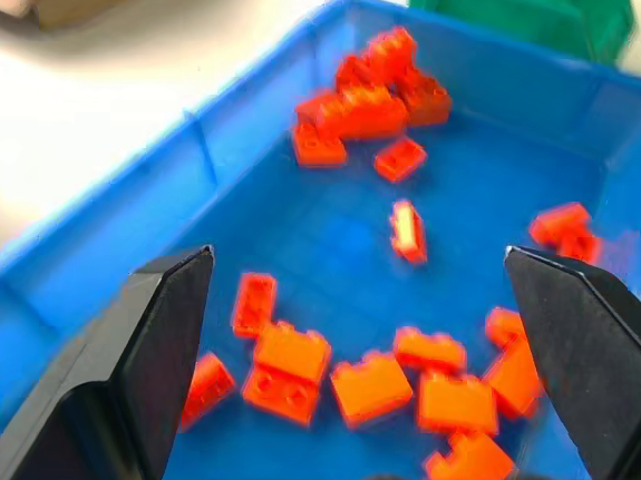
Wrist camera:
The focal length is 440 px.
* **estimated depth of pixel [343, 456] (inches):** 6.9
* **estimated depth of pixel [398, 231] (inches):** 9.1
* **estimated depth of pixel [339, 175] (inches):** 10.5
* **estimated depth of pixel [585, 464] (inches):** 2.8
